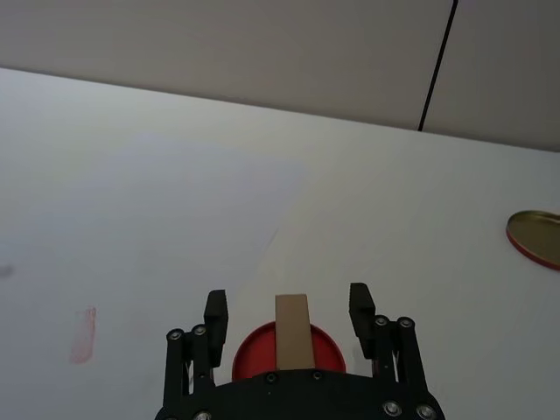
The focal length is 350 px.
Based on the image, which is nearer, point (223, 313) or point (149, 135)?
point (223, 313)

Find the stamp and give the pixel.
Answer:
(293, 332)

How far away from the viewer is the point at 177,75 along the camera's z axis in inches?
19.30

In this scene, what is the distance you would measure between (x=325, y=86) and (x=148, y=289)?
0.32 m

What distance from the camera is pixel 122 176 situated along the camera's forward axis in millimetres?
357

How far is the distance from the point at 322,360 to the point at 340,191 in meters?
0.18

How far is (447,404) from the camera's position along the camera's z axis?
19.6cm

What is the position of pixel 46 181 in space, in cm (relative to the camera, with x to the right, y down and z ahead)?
(-23.8, -3.0, 35.1)

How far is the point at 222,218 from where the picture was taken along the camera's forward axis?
1.028ft

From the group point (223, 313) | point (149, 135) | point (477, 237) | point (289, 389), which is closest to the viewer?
point (289, 389)

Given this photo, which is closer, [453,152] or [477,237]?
[477,237]

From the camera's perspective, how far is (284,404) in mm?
100

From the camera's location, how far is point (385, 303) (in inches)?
9.78

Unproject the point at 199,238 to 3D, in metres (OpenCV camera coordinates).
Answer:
(-0.067, 0.024, 0.295)

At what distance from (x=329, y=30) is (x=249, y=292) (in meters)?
0.30

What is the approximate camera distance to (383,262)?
275 mm

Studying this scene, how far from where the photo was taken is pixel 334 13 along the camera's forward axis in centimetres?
37.4

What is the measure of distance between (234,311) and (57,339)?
11.7 centimetres
